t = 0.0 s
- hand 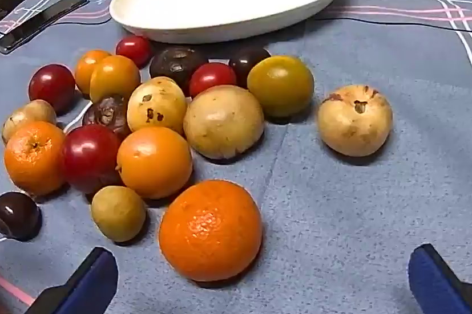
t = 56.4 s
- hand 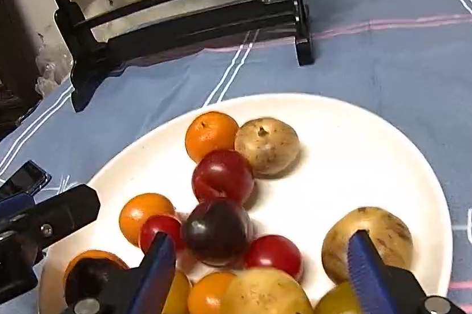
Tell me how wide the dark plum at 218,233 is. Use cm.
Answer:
3.5 cm
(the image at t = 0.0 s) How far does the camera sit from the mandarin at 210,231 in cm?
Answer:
12.8 cm
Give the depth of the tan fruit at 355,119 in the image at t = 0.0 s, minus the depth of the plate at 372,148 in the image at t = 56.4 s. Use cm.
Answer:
-4.7 cm
